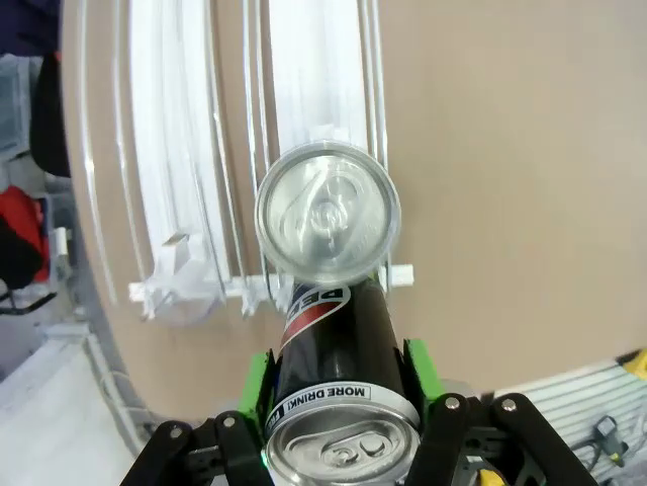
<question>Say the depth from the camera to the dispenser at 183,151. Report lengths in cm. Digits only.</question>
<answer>26.0</answer>
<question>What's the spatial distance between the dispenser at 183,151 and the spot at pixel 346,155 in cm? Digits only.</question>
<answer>18.3</answer>
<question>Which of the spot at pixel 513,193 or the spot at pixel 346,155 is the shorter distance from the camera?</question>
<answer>spot at pixel 346,155</answer>
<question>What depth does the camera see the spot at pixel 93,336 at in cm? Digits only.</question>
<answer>134.1</answer>
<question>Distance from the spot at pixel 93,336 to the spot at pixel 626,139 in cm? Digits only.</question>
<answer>176.5</answer>
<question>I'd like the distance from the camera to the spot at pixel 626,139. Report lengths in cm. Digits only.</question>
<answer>25.9</answer>
